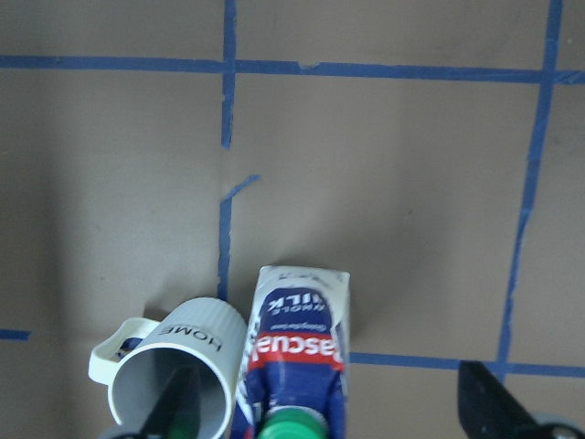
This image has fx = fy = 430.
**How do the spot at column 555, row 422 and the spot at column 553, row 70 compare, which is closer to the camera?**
the spot at column 553, row 70

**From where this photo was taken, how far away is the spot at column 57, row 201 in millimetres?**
About 364 millimeters from the camera.

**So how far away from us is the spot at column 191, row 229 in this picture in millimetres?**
The spot at column 191, row 229 sits about 362 millimeters away.

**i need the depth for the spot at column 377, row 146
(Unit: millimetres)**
About 341 millimeters.

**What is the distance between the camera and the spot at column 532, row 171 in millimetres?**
Depth: 338 millimeters.

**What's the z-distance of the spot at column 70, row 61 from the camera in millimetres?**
The spot at column 70, row 61 sits about 342 millimeters away.

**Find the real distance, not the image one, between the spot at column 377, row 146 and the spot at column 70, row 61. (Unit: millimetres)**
Roughly 257 millimeters.

